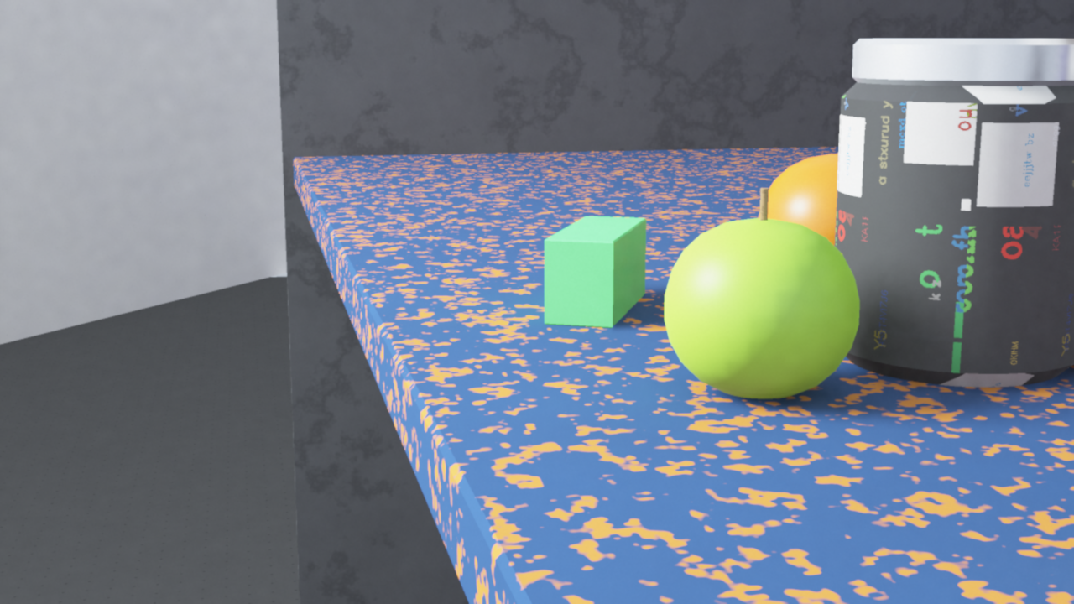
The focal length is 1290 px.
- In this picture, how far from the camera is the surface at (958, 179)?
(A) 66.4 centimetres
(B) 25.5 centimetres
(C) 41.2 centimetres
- C
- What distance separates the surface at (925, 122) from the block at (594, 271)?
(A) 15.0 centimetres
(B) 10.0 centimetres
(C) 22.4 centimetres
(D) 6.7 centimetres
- A
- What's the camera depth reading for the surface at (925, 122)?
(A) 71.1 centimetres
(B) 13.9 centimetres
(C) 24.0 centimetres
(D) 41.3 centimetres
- D
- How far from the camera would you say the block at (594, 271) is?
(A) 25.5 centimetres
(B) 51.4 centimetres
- B
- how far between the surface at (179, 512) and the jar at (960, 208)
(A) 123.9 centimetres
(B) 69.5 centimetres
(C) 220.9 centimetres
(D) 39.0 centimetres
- C
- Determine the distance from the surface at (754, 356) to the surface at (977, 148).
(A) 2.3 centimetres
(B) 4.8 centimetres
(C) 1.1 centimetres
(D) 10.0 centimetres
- D
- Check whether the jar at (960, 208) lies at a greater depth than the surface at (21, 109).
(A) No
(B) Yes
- A
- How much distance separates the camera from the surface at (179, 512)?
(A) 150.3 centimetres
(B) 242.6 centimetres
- B
